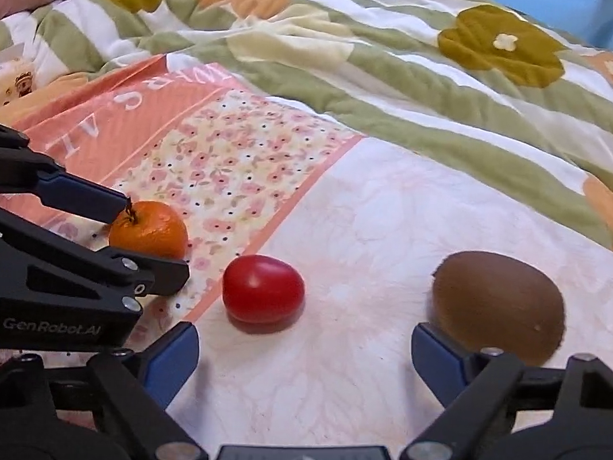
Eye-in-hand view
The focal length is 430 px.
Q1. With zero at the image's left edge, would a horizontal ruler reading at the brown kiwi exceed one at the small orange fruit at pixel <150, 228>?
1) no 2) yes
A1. 2

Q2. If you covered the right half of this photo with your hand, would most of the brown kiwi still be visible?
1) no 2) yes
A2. 1

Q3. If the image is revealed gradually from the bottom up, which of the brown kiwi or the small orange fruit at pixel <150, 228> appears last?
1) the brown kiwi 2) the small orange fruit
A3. 2

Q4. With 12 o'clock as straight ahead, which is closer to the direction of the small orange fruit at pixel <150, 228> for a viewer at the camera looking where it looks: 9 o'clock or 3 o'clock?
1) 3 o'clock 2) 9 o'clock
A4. 2

